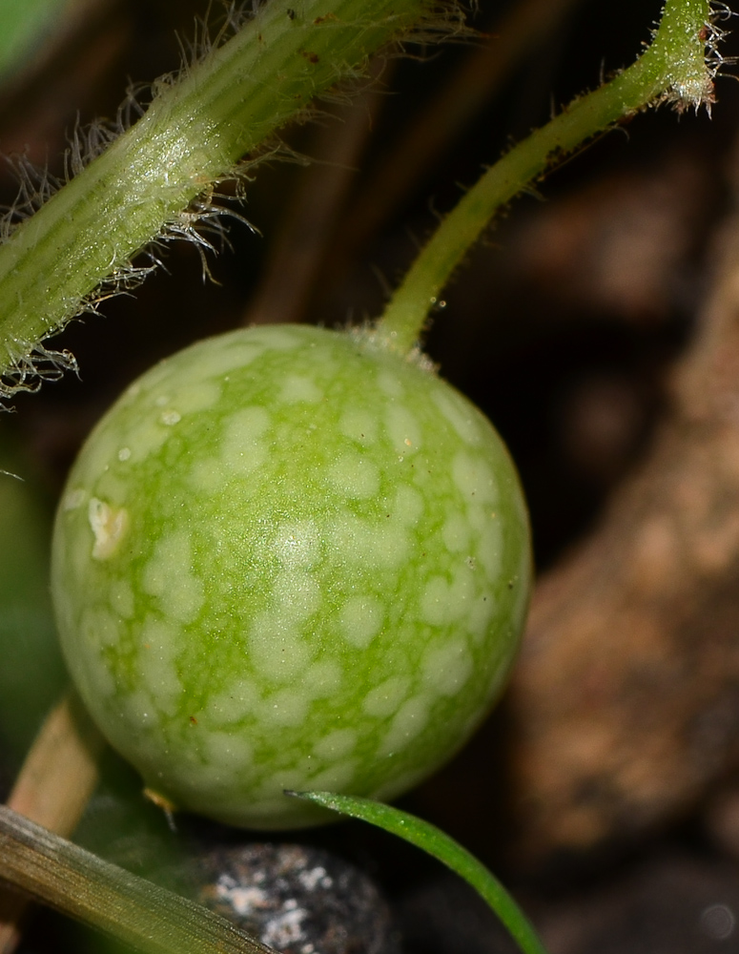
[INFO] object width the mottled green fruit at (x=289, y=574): 17mm
